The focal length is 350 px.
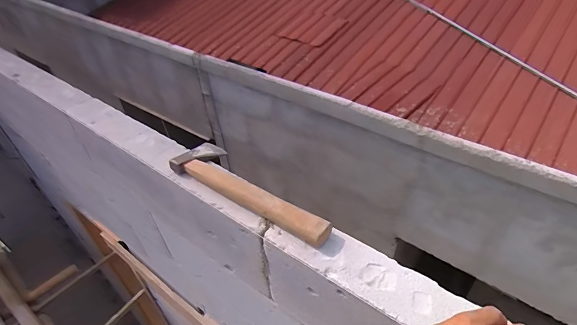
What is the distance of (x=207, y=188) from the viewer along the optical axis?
59.9cm

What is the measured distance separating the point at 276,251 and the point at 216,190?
0.488ft

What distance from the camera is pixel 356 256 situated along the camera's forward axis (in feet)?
1.56

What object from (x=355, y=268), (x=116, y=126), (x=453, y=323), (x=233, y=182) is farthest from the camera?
(x=116, y=126)

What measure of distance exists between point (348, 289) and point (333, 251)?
0.06m

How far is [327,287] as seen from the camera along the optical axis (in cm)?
48.1

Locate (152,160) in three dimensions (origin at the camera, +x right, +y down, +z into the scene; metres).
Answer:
(-0.257, -0.004, 0.660)

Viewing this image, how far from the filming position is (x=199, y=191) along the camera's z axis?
60.8 centimetres

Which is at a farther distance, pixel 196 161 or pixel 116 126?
pixel 116 126

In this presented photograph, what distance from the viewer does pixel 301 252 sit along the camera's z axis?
1.600 feet

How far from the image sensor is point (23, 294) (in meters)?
1.85

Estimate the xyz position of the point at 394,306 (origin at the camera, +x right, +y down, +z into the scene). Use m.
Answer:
(0.129, 0.175, 0.424)

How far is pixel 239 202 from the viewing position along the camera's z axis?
0.56 metres

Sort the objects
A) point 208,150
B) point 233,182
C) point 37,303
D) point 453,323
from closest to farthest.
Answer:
1. point 453,323
2. point 233,182
3. point 208,150
4. point 37,303

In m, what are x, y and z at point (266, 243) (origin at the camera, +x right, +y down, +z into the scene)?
(-0.033, 0.121, 0.523)

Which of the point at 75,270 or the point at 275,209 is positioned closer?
the point at 275,209

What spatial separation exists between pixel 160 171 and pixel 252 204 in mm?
204

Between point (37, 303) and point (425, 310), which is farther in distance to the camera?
point (37, 303)

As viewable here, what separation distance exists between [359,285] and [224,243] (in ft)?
0.94

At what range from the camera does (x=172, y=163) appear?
24.33 inches

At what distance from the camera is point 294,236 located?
1.659 ft

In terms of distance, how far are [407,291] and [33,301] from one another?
215.5 centimetres

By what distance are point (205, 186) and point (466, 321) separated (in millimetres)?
429
